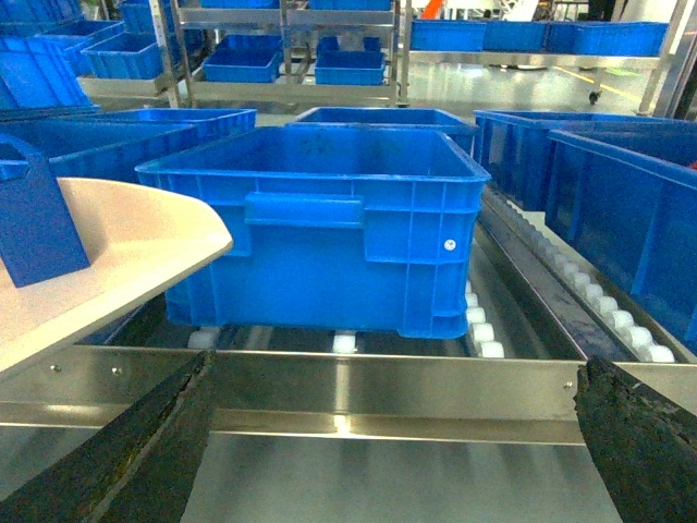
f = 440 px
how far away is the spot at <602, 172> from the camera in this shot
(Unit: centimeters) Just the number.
60.0

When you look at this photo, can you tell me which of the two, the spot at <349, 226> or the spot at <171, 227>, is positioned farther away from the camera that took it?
spot at <349, 226>

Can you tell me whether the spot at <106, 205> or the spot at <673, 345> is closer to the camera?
spot at <106, 205>

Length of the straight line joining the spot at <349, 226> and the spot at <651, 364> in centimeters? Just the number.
29.3

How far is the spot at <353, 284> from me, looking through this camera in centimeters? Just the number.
42.0

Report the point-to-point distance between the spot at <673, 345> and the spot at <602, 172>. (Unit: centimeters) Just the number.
25.5

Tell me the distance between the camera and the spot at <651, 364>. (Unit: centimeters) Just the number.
38.1

